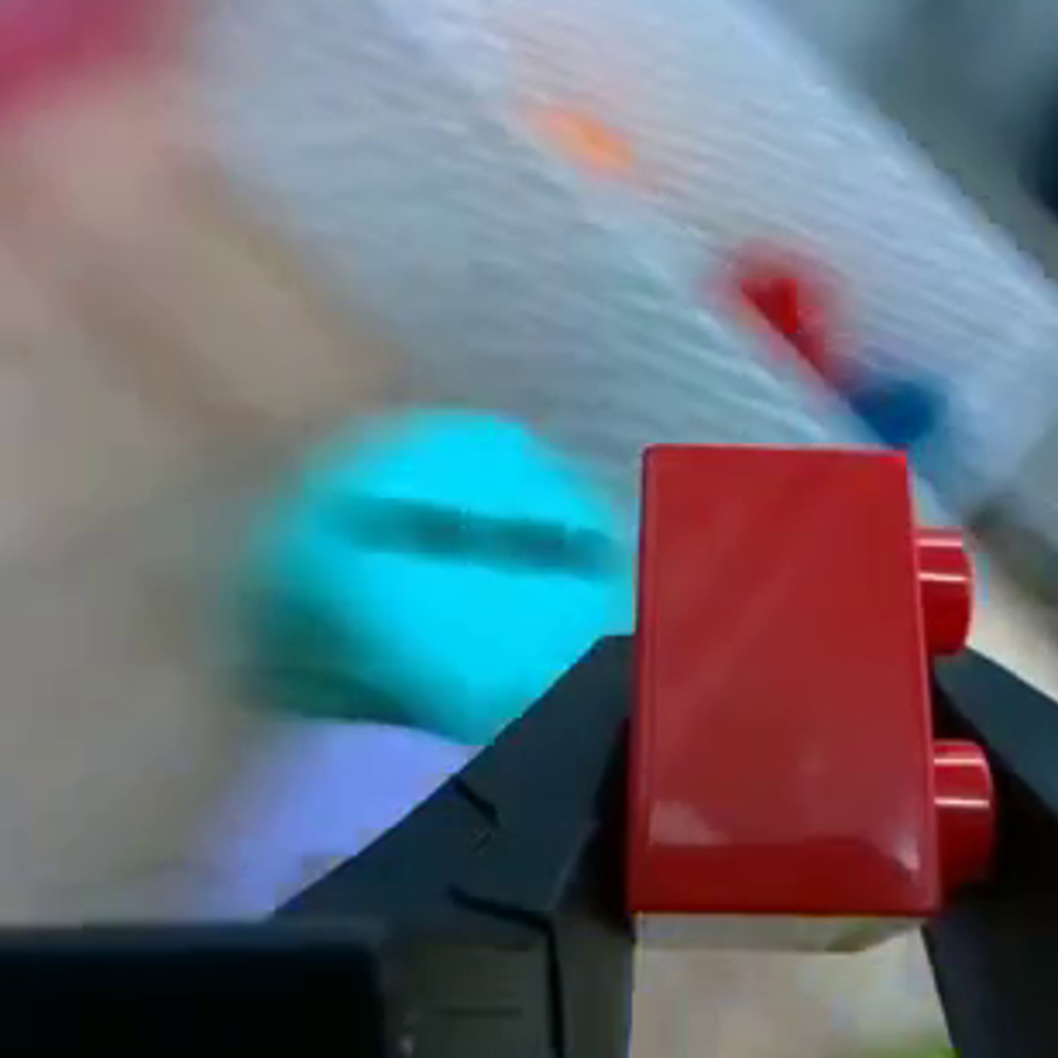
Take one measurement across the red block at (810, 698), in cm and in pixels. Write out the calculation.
True size ~ 2.0 cm
Endpoints: (638, 692), (933, 703)
Size in pixels = sqrt((933 - 638)**2 + (703 - 692)**2) = 295 px
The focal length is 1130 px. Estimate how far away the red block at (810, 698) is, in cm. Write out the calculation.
Distance from the camera = focal length * true size / size in pixels = 1130 * 2.0 / 295 = 7.7 cm
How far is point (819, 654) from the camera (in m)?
0.076
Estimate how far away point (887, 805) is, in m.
0.072
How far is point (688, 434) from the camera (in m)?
0.337
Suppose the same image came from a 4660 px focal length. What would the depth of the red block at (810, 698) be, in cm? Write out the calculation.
Distance from the camera = focal length * true size / size in pixels = 4660 * 2.0 / 295 = 31.6 cm
